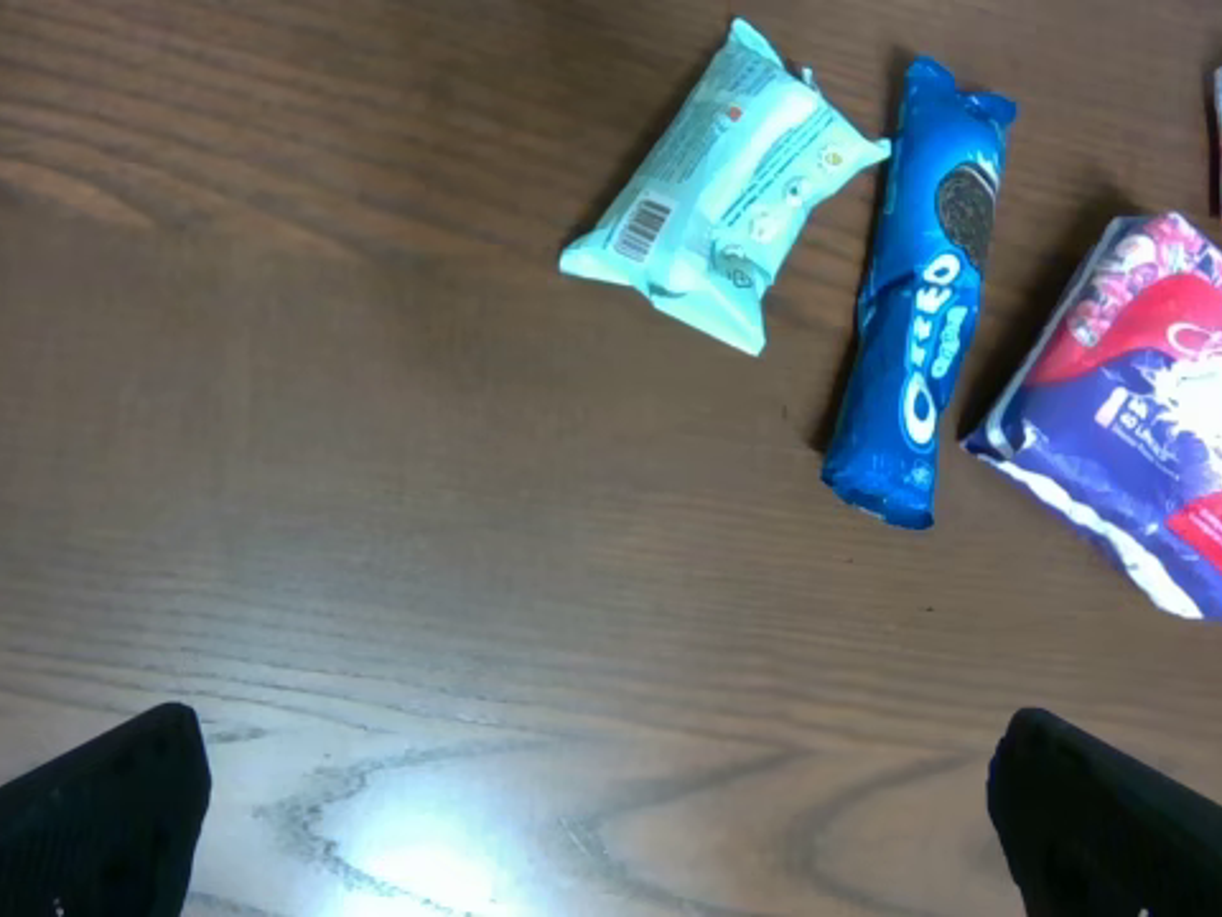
<question>Looking at the blue packet @ (920, 296), how wide is it? Reply in plain English.</question>
<answer>I'd estimate 1.8 in.</answer>
<question>Give me the longest visible dimension of the blue packet @ (920, 296). Reply in plain English.</question>
<answer>It measures roughly 7.1 in.</answer>
<question>How far does the blue packet @ (920, 296) lie from the point of view of this shot? Reply in plain English.</question>
<answer>Looks like 13.1 in.</answer>
